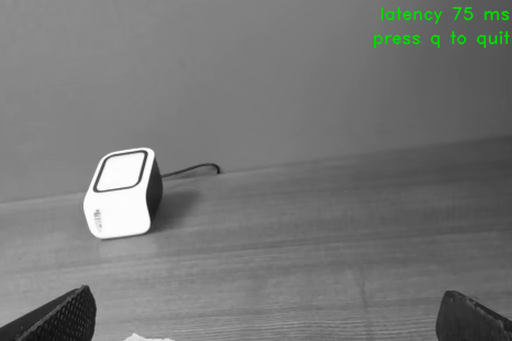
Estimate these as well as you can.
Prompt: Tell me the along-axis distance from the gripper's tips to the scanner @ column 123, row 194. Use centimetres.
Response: 35.6

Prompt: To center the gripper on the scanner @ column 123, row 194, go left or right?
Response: left

